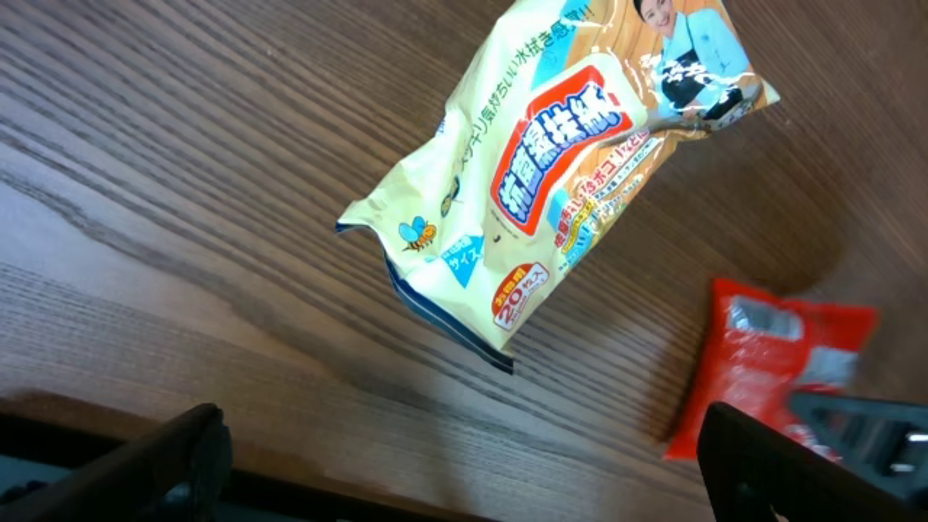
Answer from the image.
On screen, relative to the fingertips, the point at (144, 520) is lower.
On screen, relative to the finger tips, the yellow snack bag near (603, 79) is higher.
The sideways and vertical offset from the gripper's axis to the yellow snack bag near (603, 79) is 6.2 cm right and 5.4 cm up.
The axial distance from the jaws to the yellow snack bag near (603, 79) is 15.1 cm.
